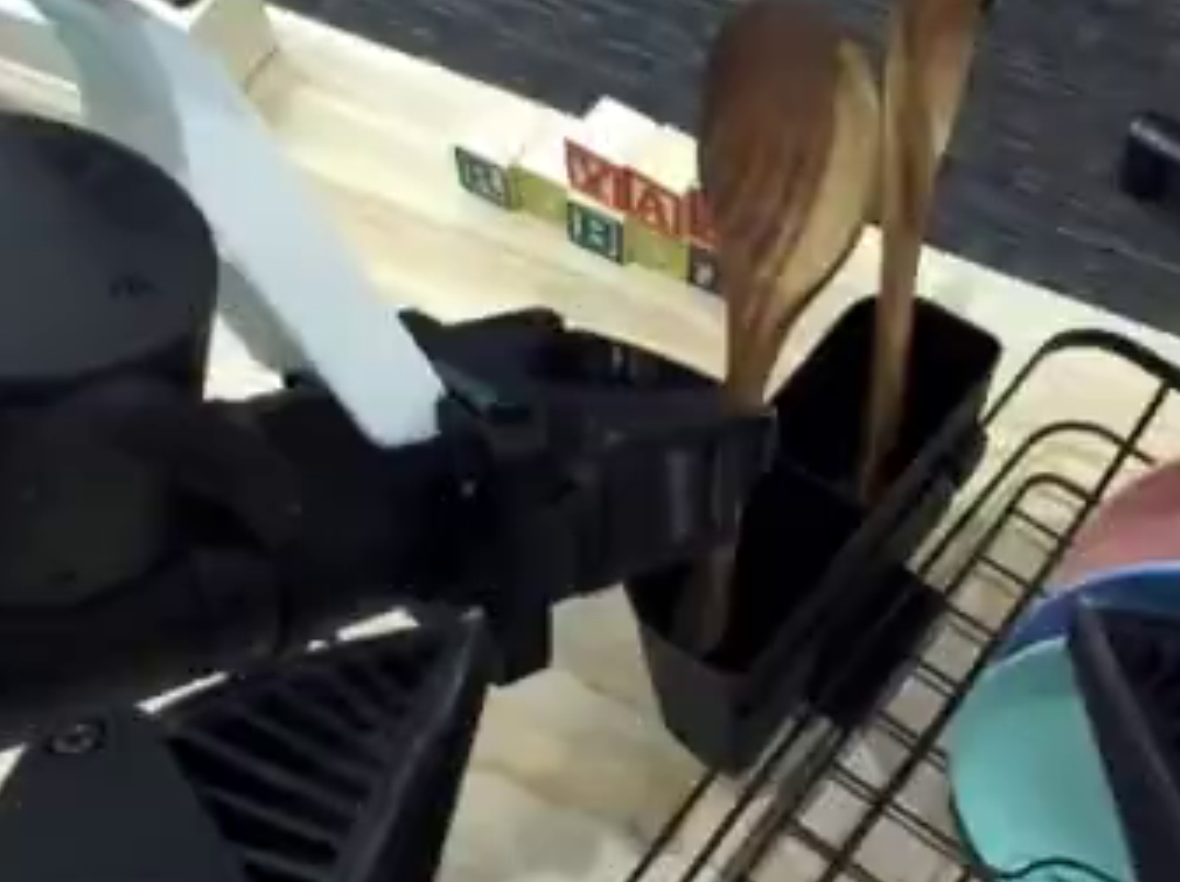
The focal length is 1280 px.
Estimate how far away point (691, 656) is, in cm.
37.1
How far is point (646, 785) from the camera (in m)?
0.48
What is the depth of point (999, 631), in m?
0.52
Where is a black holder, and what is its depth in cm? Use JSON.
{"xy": [807, 628], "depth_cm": 39.4}
